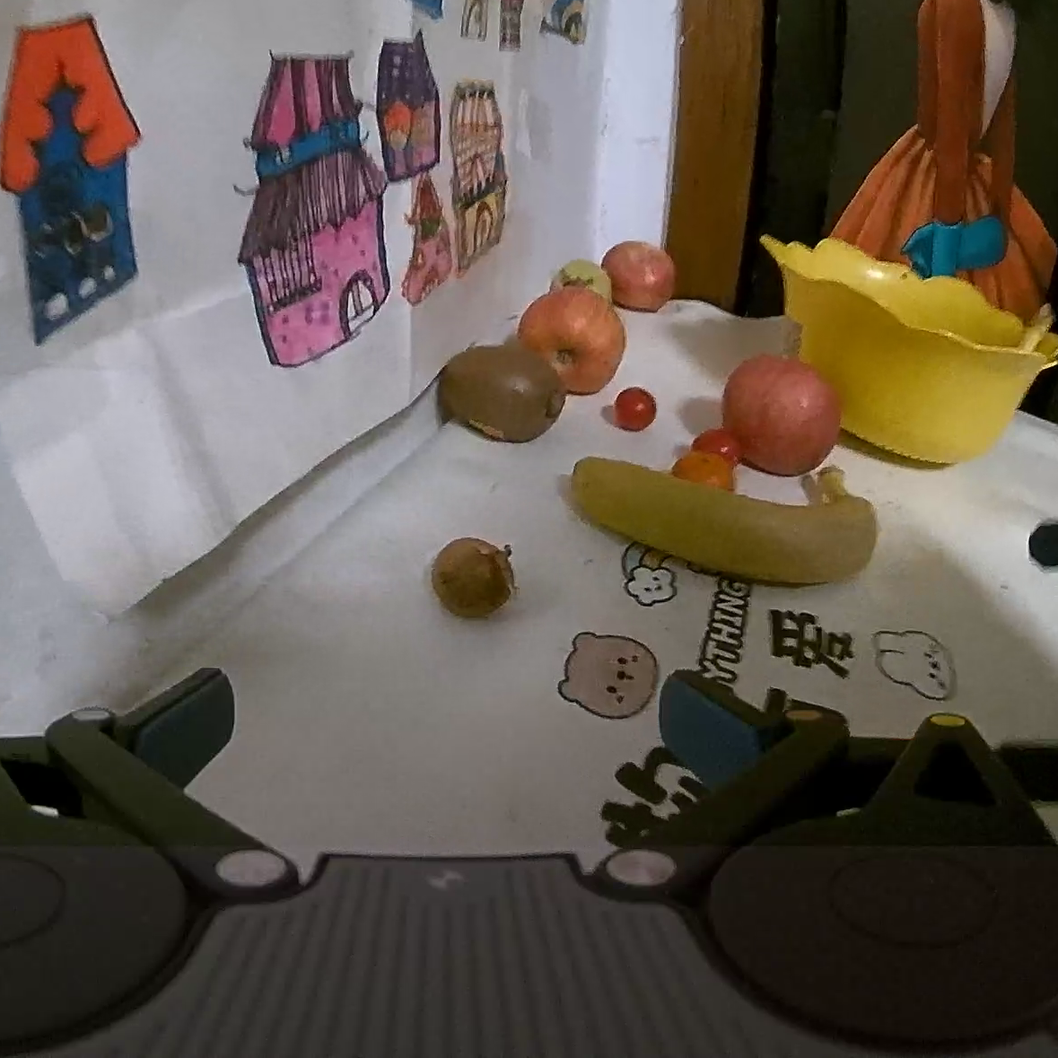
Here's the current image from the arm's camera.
The small brown round fruit near (473, 578) doesn't move. Which way, right or left, does the yellow bowl near (931, 371) need to travel in the image to reach it? left
Measured against the banana, does the yellow bowl near (931, 371) sit left or right in the frame? right
If the robot picked up the banana and carried it over to the yellow bowl near (931, 371), would it move up or down in the image? up
